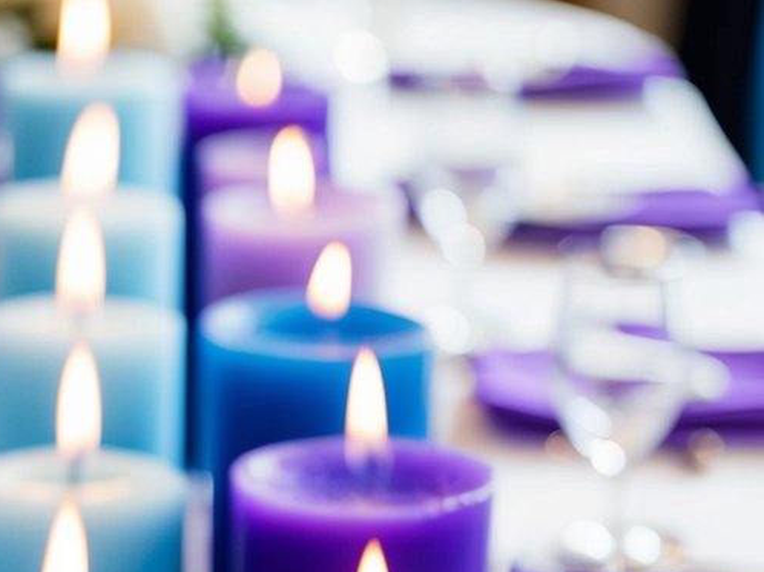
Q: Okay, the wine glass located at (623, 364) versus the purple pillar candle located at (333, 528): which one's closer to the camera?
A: The purple pillar candle.
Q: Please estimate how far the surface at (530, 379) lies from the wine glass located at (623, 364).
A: 0.28 m.
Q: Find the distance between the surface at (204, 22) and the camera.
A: 2.81 m.
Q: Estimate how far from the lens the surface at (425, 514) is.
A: 1.44 m.
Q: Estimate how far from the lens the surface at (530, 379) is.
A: 2.30 m.
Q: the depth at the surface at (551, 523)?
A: 2.10 m.
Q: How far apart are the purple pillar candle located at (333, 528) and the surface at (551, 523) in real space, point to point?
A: 0.67 m.
